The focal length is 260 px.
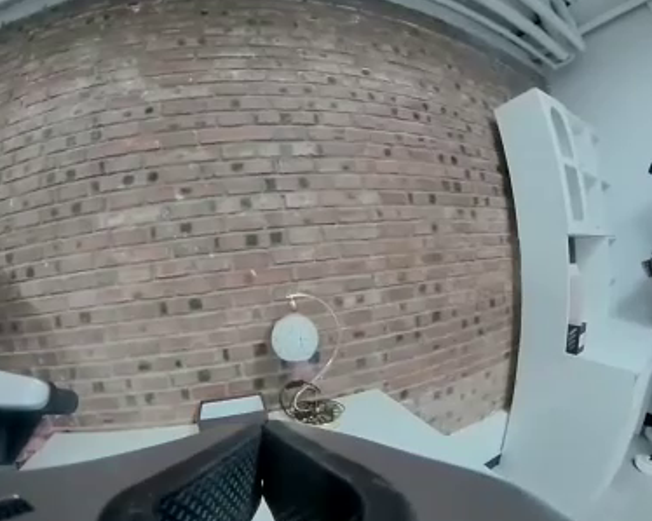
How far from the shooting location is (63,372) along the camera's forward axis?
53.7 cm

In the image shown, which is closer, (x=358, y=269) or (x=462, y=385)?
(x=358, y=269)

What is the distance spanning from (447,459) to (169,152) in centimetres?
115.1

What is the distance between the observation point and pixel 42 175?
54.4cm

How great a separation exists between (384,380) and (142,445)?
0.882 meters

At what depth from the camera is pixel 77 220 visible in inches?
23.40

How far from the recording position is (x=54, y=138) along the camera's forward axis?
562 mm

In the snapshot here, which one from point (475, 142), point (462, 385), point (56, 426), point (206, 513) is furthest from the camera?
point (475, 142)

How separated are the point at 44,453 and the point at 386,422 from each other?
3.578ft

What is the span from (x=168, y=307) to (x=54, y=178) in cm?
59.1

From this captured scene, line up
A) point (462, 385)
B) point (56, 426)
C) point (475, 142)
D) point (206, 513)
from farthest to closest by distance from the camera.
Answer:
point (475, 142)
point (462, 385)
point (56, 426)
point (206, 513)

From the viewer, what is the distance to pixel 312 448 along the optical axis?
0.238 ft

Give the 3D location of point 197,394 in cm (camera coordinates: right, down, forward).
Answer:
(-40.0, 43.3, 70.9)

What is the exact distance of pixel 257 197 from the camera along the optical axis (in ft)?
2.679

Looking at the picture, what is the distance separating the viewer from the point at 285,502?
70 mm

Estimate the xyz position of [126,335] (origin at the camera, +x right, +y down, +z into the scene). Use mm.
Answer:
(-605, 223, 636)

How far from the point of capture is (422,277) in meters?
1.045

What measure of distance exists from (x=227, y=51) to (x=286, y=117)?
0.352 meters

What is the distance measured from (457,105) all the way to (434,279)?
865 mm

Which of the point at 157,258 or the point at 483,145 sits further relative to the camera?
the point at 483,145

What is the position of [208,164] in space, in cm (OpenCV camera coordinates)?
(-35.9, -31.4, 76.3)

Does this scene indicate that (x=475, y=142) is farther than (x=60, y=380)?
Yes

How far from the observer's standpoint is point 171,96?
2.375 feet
